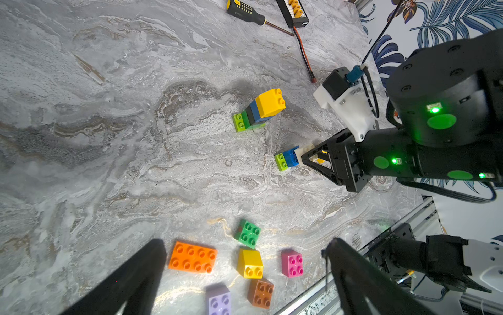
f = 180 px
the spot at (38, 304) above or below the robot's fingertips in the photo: below
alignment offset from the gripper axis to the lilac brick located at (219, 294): 0.040 metres to the left, 0.197 metres down
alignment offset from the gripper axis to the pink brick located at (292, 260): 0.079 metres to the right, 0.216 metres down
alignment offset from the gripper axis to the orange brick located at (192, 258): 0.078 metres to the left, 0.155 metres down
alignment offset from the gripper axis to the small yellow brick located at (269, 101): 0.035 metres to the right, 0.027 metres up
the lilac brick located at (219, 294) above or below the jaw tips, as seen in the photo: below
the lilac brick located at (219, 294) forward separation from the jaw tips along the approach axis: 0.073 metres
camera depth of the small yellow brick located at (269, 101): 0.272 metres
